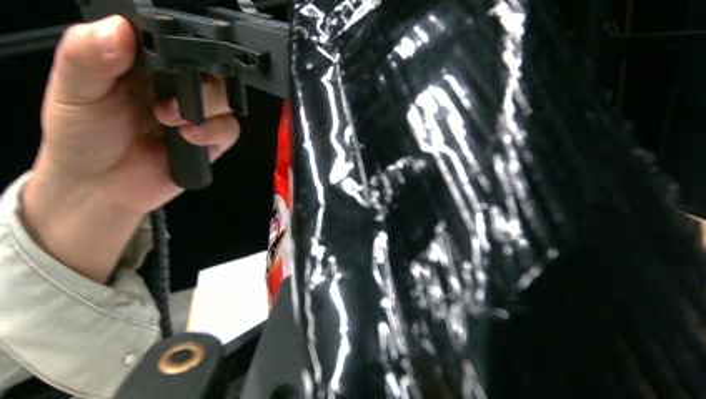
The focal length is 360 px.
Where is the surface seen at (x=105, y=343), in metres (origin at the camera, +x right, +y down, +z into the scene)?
(-0.166, 0.097, 0.242)

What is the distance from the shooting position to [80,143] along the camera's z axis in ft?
0.59

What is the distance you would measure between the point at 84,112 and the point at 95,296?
0.13 meters

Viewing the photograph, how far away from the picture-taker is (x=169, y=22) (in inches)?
5.46

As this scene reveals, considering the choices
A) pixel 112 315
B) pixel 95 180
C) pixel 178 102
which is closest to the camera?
pixel 178 102

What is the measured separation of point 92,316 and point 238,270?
21.3 cm

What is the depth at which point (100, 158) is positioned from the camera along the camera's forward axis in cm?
19.1

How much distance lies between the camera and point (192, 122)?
170mm

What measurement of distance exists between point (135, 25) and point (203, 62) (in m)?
0.03

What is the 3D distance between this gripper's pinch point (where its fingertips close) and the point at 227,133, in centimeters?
13.4

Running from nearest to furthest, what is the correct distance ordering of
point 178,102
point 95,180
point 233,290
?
point 178,102
point 95,180
point 233,290

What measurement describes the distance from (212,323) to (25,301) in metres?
0.18

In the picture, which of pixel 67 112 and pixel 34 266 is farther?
pixel 34 266

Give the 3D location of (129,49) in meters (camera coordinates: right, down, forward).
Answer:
(-0.091, -0.061, 0.146)

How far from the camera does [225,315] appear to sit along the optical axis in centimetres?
37.8

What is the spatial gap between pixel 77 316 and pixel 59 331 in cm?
1.2

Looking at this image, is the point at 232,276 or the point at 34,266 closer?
the point at 34,266

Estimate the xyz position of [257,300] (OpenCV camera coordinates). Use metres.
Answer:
(-0.103, 0.110, 0.392)

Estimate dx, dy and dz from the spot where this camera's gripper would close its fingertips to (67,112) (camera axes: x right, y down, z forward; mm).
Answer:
(-145, -48, 59)

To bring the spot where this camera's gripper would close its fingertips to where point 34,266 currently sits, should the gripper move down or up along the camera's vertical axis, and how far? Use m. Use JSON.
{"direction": "down", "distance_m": 0.034}

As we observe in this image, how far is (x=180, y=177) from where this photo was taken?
0.21 meters

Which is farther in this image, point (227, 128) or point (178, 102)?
point (227, 128)

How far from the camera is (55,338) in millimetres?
224

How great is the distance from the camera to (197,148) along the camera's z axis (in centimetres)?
20.4

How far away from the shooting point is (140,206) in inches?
8.71

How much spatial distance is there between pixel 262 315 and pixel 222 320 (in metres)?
0.04
